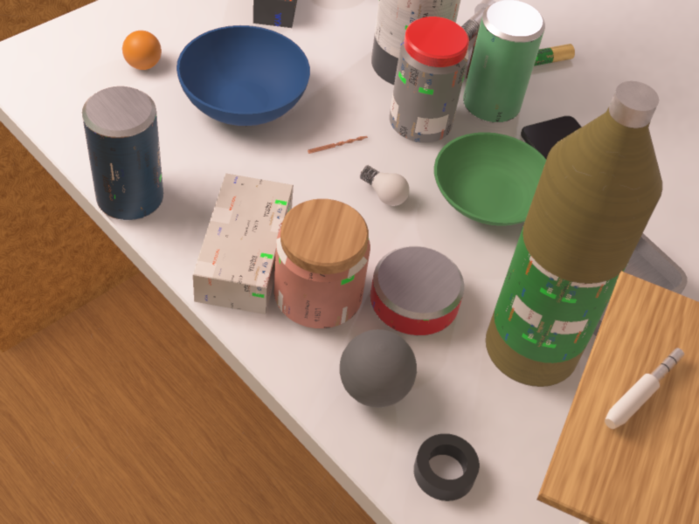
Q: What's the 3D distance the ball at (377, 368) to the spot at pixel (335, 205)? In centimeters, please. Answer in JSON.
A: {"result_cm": 15.5}
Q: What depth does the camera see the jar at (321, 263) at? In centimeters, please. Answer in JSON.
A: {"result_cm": 84.2}
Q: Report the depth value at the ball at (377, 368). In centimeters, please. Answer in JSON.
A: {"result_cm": 82.3}
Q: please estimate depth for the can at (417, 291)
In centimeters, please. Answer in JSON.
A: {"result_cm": 90.9}
